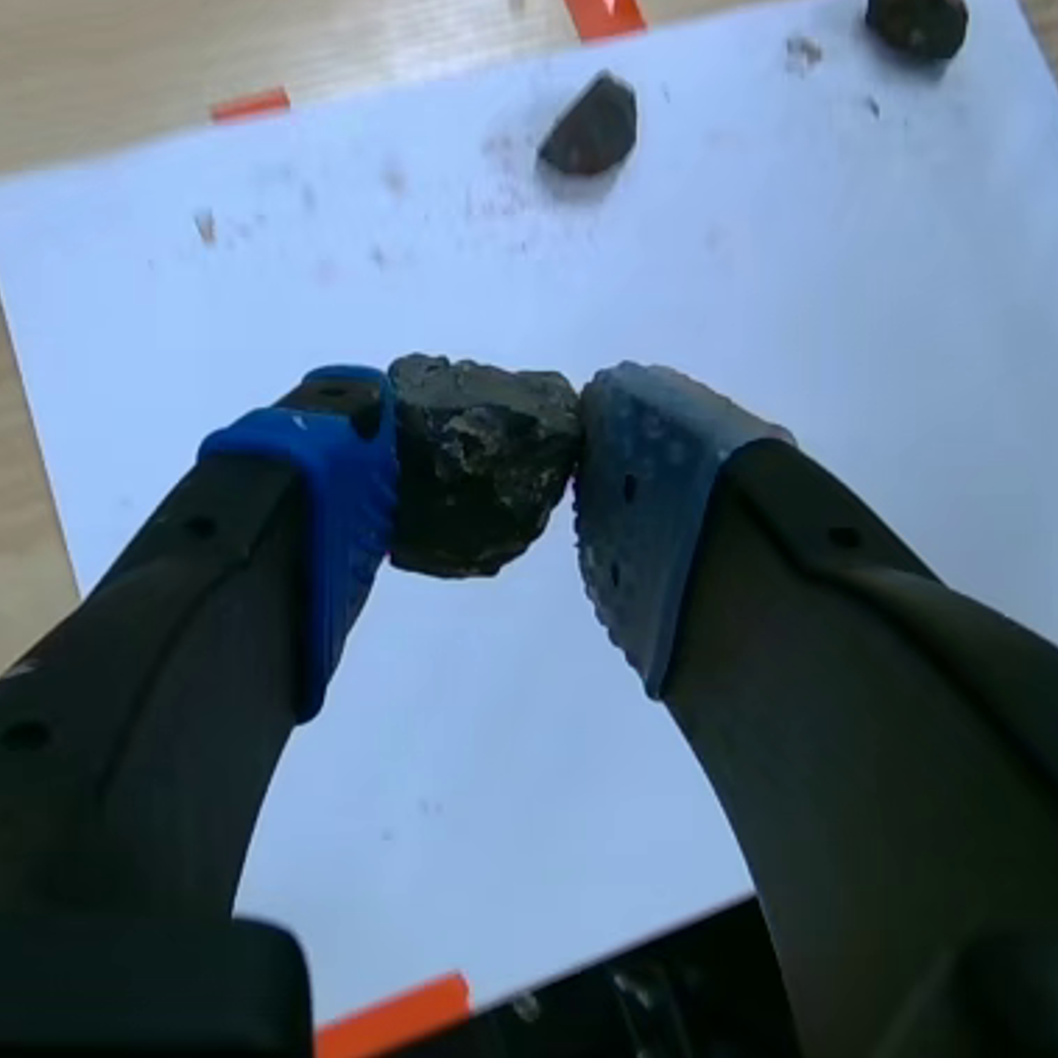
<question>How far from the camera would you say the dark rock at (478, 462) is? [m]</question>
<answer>Depth: 0.143 m.</answer>
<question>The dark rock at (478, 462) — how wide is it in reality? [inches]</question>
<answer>Somewhere near 0.9 in.</answer>
